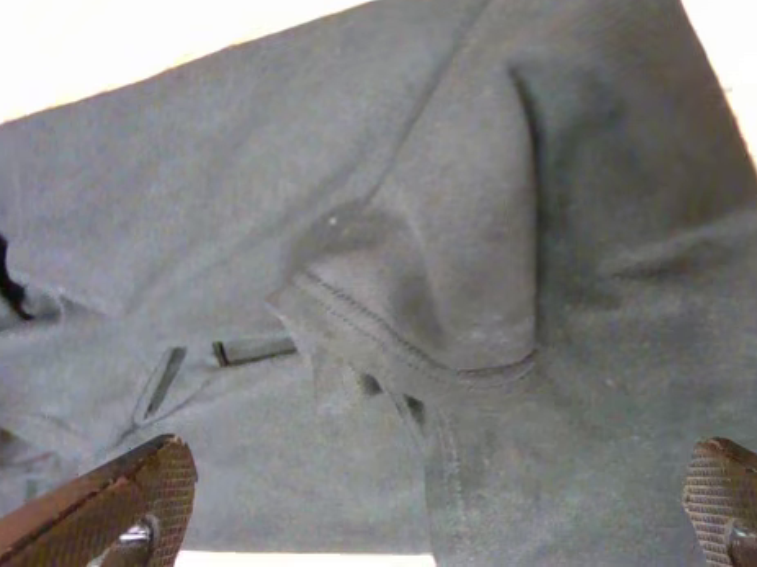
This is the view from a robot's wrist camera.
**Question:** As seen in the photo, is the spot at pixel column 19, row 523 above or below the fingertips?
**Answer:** below

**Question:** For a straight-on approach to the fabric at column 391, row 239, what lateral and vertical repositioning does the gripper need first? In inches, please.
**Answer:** left by 0.7, then up by 0.0

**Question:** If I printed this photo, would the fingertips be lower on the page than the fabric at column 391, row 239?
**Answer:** yes

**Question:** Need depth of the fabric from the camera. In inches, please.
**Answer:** 7.7

